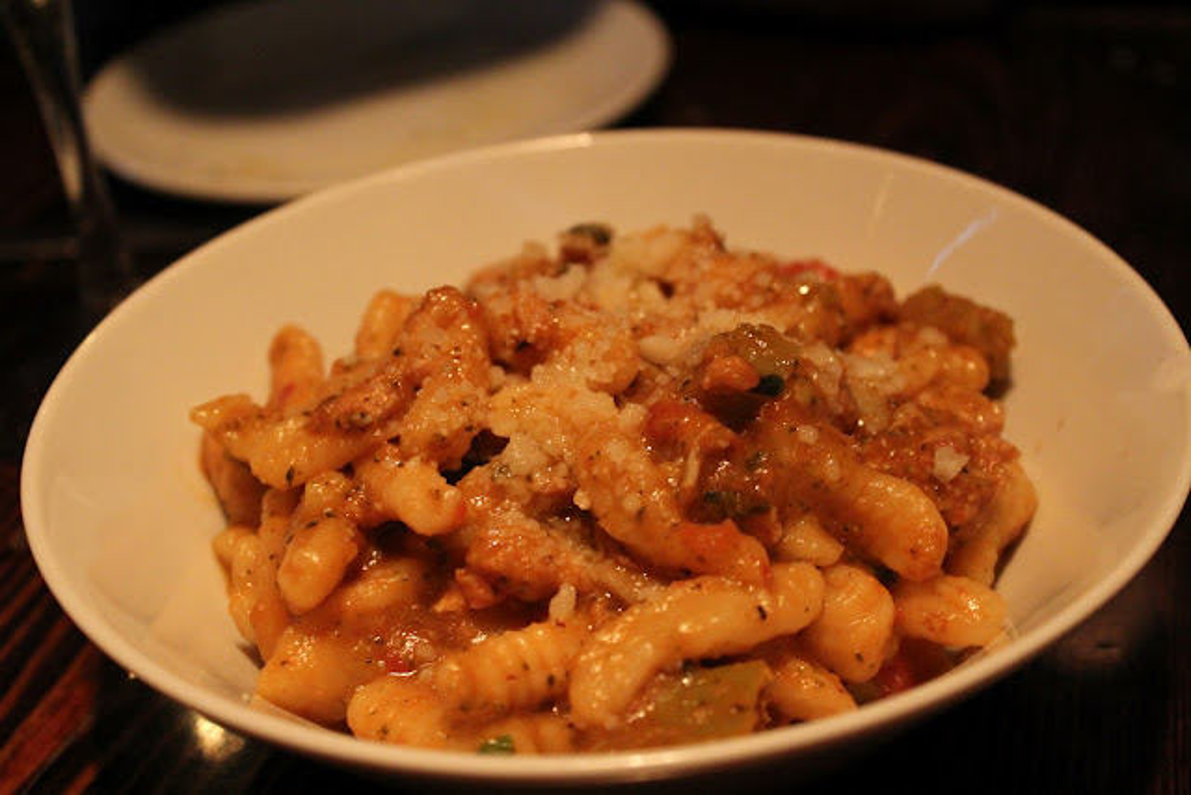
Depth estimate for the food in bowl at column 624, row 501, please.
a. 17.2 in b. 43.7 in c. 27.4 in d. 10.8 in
d
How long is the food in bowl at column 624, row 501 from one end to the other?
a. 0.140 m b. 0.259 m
a
